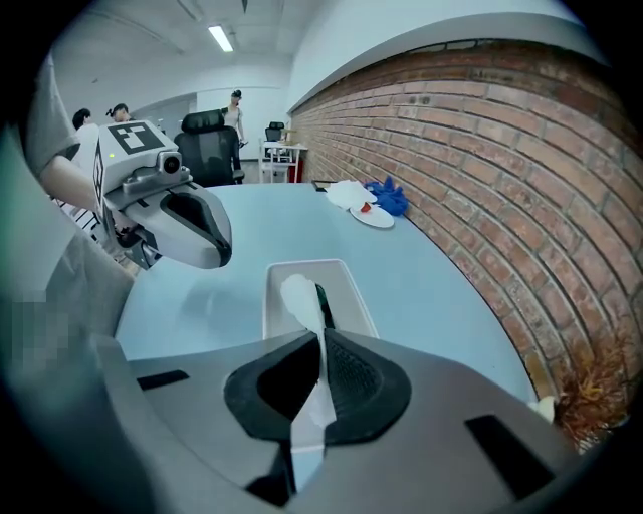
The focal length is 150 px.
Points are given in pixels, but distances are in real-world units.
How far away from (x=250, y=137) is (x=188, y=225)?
464.7cm

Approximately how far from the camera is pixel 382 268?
0.320 meters

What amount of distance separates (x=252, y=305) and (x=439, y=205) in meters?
0.579

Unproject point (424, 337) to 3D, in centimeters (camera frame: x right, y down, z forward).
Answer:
(17.4, 14.1, 21.3)

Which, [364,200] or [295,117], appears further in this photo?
[295,117]

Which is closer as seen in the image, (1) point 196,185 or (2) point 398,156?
(1) point 196,185

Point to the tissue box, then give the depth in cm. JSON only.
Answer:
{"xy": [347, 292], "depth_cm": 19.5}

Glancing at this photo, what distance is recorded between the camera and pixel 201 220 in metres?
0.123

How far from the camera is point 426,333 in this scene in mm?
219

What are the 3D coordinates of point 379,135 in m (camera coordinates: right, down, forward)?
(0.278, -0.599, 0.607)

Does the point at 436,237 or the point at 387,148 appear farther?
the point at 387,148

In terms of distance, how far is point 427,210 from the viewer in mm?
456

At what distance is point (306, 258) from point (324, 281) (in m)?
0.113

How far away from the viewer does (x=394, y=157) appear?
0.553 meters

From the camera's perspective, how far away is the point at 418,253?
386 millimetres

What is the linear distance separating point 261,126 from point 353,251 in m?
4.543

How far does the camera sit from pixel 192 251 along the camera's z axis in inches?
3.92

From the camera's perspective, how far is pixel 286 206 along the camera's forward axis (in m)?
0.456
